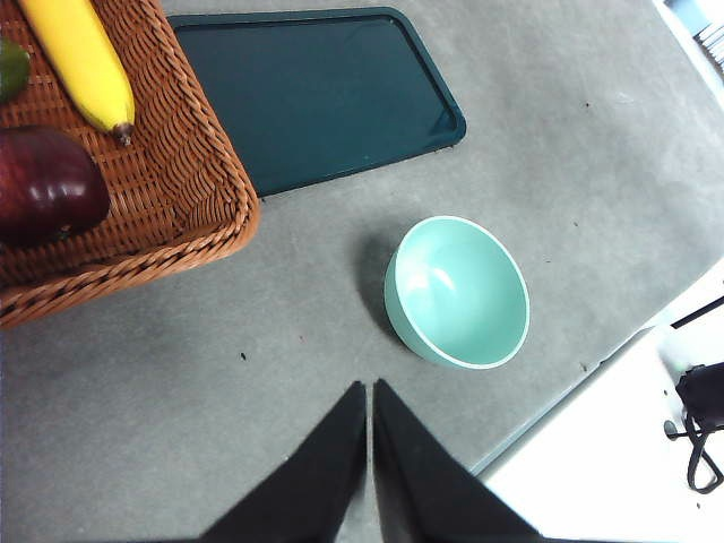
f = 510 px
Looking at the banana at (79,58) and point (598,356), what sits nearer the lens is the banana at (79,58).
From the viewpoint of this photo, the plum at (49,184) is 26.6 cm away.
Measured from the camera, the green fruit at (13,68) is 29.5 cm away.
